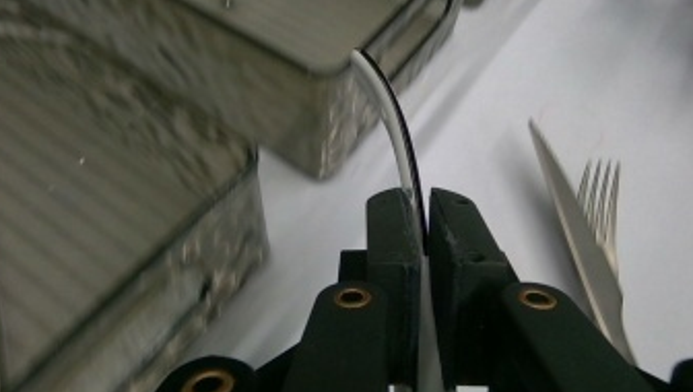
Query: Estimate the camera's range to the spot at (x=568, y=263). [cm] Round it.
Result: 22 centimetres
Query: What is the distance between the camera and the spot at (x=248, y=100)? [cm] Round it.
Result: 21 centimetres
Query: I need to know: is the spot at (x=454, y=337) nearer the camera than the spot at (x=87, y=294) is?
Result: yes
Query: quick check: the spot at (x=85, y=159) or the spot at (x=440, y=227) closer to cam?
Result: the spot at (x=440, y=227)
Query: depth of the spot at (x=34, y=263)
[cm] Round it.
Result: 20 centimetres
